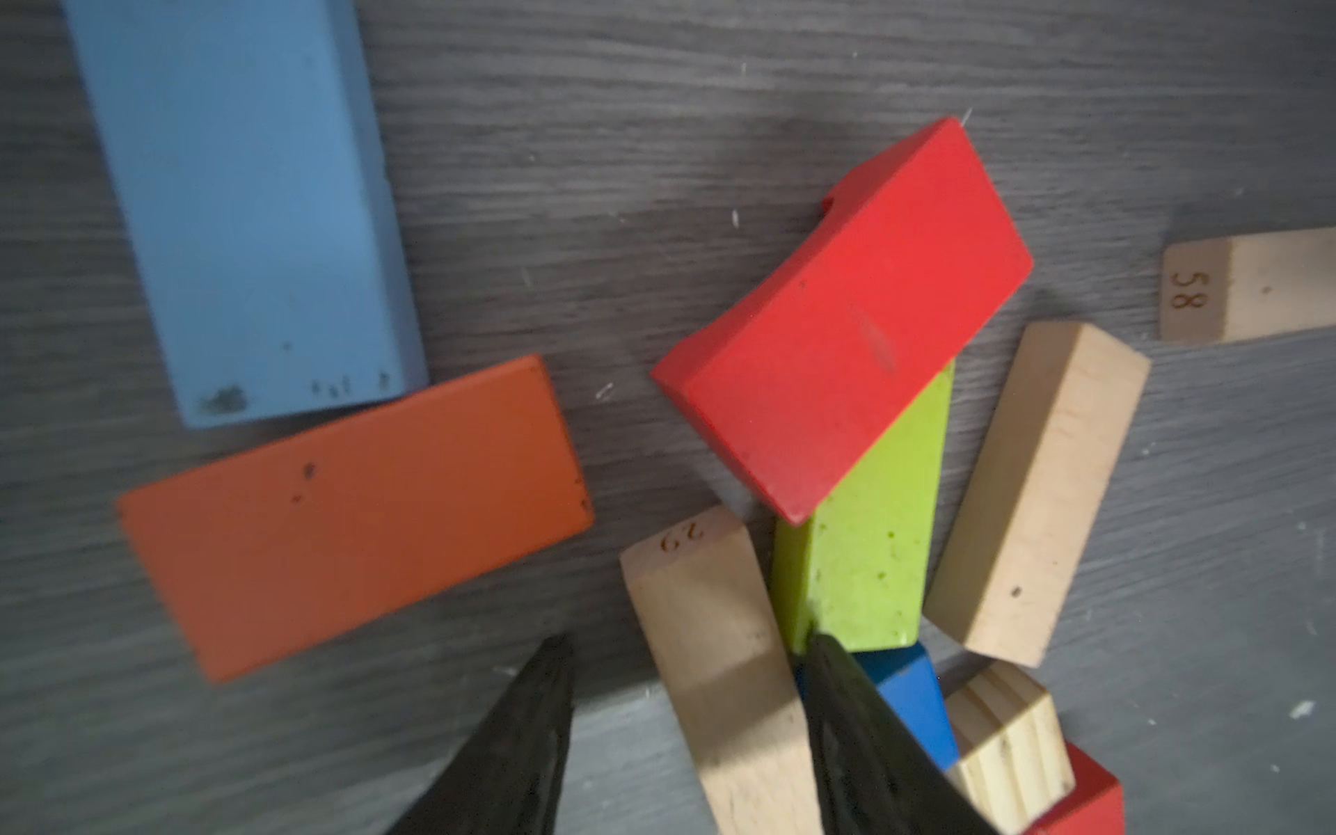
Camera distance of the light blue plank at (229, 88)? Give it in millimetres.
about 61 mm
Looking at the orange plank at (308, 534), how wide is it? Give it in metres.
about 0.029 m
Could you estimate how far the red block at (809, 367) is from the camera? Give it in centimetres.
about 7.2 cm
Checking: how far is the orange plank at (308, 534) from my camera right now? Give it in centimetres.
about 7.0 cm
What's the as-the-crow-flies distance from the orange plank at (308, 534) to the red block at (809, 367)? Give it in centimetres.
about 7.9 cm
